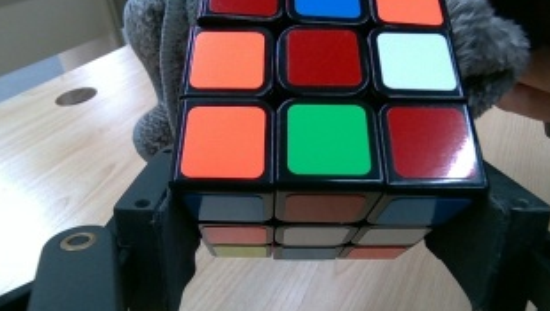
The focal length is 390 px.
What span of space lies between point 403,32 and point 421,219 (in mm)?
42

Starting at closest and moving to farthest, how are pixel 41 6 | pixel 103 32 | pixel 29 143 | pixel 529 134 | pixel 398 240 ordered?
pixel 398 240 < pixel 529 134 < pixel 29 143 < pixel 41 6 < pixel 103 32

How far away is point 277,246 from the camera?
105 millimetres

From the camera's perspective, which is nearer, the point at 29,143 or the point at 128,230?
the point at 128,230

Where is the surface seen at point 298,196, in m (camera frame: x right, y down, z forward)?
(0.005, 0.008, 0.075)

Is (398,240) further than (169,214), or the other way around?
(398,240)

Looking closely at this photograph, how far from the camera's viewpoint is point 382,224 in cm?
8.8

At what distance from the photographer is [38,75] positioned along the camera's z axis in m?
1.586

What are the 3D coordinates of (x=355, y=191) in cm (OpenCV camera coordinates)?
(1.5, 0.7, 7.4)

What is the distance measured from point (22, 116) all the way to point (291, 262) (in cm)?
37.6

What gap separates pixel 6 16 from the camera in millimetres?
1422

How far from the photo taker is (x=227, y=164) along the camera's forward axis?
74 mm

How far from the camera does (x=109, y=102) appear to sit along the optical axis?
453 mm

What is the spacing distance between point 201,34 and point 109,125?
35.5 cm

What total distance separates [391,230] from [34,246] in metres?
0.269

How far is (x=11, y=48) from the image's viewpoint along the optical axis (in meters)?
1.462

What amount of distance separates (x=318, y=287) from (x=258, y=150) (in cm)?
17.2

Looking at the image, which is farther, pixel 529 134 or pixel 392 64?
pixel 529 134

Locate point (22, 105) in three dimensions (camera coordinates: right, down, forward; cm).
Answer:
(-30.6, -6.0, 46.1)

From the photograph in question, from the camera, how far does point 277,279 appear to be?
0.758ft

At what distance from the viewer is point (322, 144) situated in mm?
76

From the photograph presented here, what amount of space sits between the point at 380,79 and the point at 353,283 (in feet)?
0.561

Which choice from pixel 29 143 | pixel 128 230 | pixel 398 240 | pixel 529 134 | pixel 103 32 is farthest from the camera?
pixel 103 32
